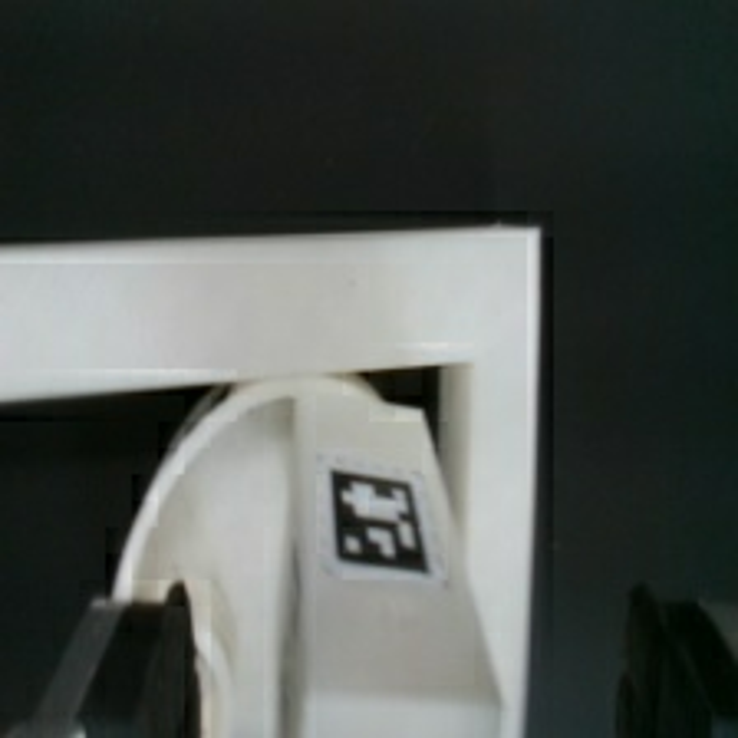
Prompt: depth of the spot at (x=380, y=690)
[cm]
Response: About 8.8cm.

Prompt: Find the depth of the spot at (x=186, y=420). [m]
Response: It's roughly 0.160m from the lens.

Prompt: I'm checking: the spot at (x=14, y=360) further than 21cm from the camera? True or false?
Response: False

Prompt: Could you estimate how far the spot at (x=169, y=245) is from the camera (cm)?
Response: Around 13.1cm.

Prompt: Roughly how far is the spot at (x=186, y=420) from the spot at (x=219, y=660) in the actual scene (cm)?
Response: I'd say 4.3cm.

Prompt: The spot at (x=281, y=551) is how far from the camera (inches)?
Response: I'd estimate 6.7in.

